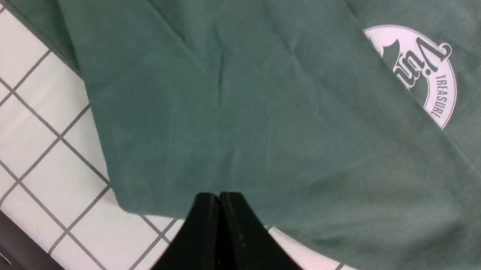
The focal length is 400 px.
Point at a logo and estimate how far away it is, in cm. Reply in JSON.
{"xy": [423, 70], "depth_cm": 26.5}
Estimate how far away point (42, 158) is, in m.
0.28
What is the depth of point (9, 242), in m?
0.51
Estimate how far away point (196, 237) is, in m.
0.09
